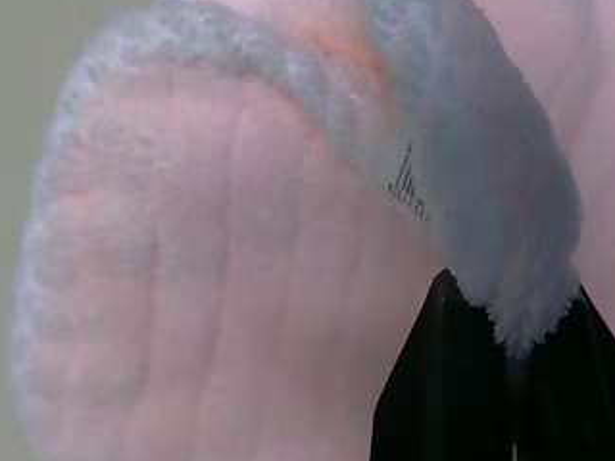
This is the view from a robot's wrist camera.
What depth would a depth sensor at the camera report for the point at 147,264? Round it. Around 15 cm
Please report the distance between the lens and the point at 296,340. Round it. Around 16 cm
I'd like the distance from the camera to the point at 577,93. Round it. Around 16 cm
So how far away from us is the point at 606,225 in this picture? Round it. Around 16 cm
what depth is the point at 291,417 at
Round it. Around 16 cm
